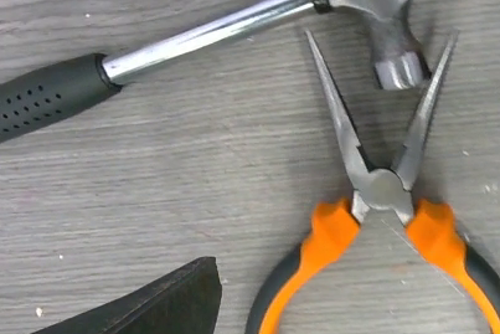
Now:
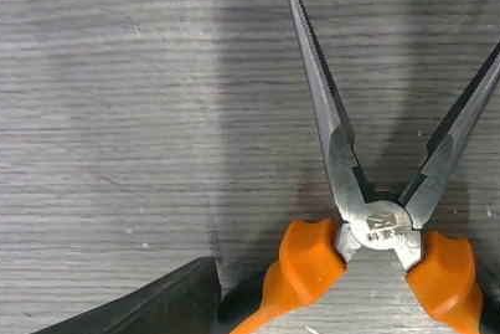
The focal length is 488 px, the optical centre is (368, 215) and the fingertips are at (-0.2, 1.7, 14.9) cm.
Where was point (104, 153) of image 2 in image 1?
[202, 214]
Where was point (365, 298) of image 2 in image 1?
[385, 312]
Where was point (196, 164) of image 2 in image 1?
[263, 217]
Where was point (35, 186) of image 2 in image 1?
[153, 242]
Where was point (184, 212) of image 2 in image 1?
[253, 254]
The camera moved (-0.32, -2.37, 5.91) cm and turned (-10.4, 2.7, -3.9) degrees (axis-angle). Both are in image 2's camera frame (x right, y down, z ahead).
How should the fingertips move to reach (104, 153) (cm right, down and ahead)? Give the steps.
Match in image 1: (202, 214)
Lens distortion: small
Without the rotation = (202, 214) rotated by (10.4, -2.7, 3.9) degrees = (176, 111)
Disparity in x = 176 - 104 = 72 px
Pixels from centre = 176 - 368 = -192 px
Depth = (focal length · move right - pixels from centre · move ahead) / disparity = (488 · (-0.32) - (-192) · 5.91) / 72 = (-156.16 - (-1134.72)) / 72 = 978.56 / 72 = 13.6 cm
Right of the camera = (x - centre x) · depth / focal length = (104 - 368) · 13.6 / 488 = -7.4 cm
Down from the camera = (y - centre y) · depth / focal length = (153 - 215) · 13.6 / 488 = -1.7 cm
Offset = (right, down, depth) - fingertips = (-7.4, -1.7, 13.6) - (-0.2, 1.7, 14.9) = (-7.2, -3.4, -1.3) cm
Between the fingers? no
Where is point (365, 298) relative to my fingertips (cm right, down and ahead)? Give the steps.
Match in image 1: (385, 312)
Lens distortion: small
Without the rotation = (385, 312) rotated by (10.4, -2.7, 3.9) degrees = (358, 222)
Disparity in y = 222 - 298 = -76 px
Pixels from centre = 222 - 215 = 7 px
Depth = (focal length · move down - pixels from centre · move ahead) / disparity = (488 · (-2.37) - 7 · 5.91) / (-76) = (-1156.56 - 41.37) / (-76) = -1197.93 / (-76) = 15.8 cm
Right of the camera = (x - centre x) · depth / focal length = (365 - 368) · 15.8 / 488 = -0.1 cm
Down from the camera = (y - centre y) · depth / focal length = (298 - 215) · 15.8 / 488 = 2.7 cm
Offset = (right, down, depth) - fingertips = (-0.1, 2.7, 15.8) - (-0.2, 1.7, 14.9) = (0.1, 1.0, 0.9) cm
Between the fingers? maybe
